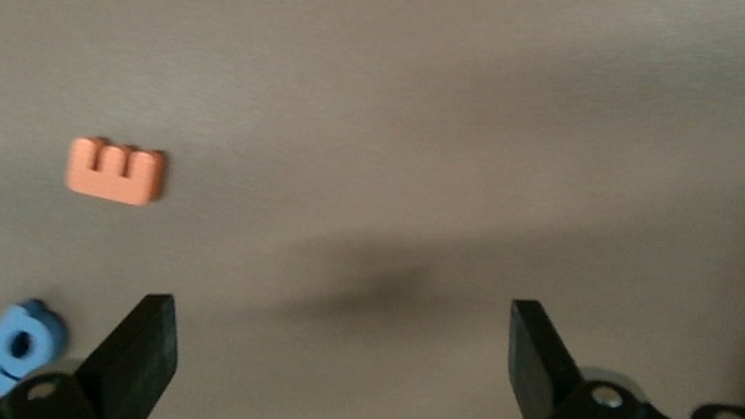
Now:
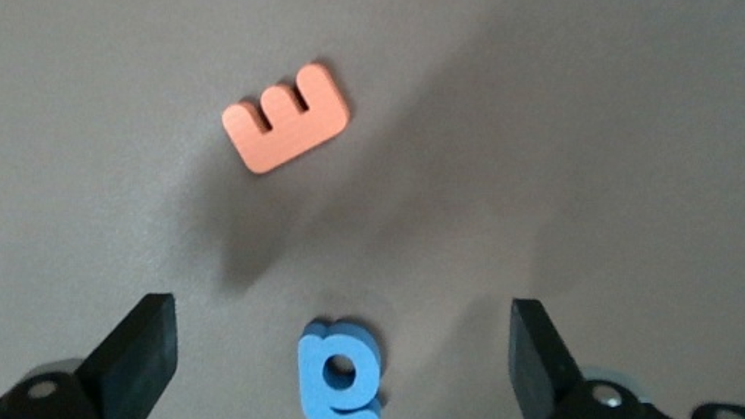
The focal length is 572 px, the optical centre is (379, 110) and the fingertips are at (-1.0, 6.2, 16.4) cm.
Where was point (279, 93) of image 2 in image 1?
[117, 154]
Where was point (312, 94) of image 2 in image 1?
[136, 171]
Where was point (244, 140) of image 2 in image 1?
[75, 163]
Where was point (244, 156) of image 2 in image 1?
[68, 172]
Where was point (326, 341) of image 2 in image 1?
[27, 319]
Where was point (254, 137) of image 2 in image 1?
[82, 166]
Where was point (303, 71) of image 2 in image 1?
[142, 153]
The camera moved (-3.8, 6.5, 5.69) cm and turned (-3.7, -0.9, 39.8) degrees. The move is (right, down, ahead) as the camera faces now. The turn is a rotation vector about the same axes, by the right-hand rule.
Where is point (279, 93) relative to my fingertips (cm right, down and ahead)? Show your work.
In image 1: (117, 154)
Lens distortion: small
Corrected for the turn = (117, 154) rotated by (3.7, 0.9, -39.8) degrees = (205, 271)
Disparity in y = 271 - 93 = 178 px
Pixels from centre = 271 - 110 = 161 px
Depth = (focal length · move down - pixels from centre · move ahead) / disparity = (572 · 6.5 - 161 · 5.69) / 178 = (3718 - 916.09) / 178 = 2801.91 / 178 = 15.7 cm
Right of the camera = (x - centre x) · depth / focal length = (279 - 379) · 15.7 / 572 = -2.7 cm
Down from the camera = (y - centre y) · depth / focal length = (93 - 110) · 15.7 / 572 = -0.5 cm
Offset = (right, down, depth) - fingertips = (-2.7, -0.5, 15.7) - (-1.0, 6.2, 16.4) = (-1.7, -6.7, -0.7) cm
If I closed now, would that point be between the fingertips? no
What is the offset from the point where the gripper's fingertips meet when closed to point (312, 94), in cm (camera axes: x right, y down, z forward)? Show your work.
In image 1: (136, 171)
Lens distortion: small
Corrected for the turn = (136, 171) rotated by (3.7, 0.9, -39.8) degrees = (230, 272)
Disparity in y = 272 - 94 = 178 px
Pixels from centre = 272 - 110 = 162 px
Depth = (focal length · move down - pixels from centre · move ahead) / disparity = (572 · 6.5 - 162 · 5.69) / 178 = (3718 - 921.78) / 178 = 2796.22 / 178 = 15.7 cm
Right of the camera = (x - centre x) · depth / focal length = (312 - 379) · 15.7 / 572 = -1.8 cm
Down from the camera = (y - centre y) · depth / focal length = (94 - 110) · 15.7 / 572 = -0.4 cm
Offset = (right, down, depth) - fingertips = (-1.8, -0.4, 15.7) - (-1.0, 6.2, 16.4) = (-0.8, -6.6, -0.7) cm
If I closed now, would that point be between the fingertips? no
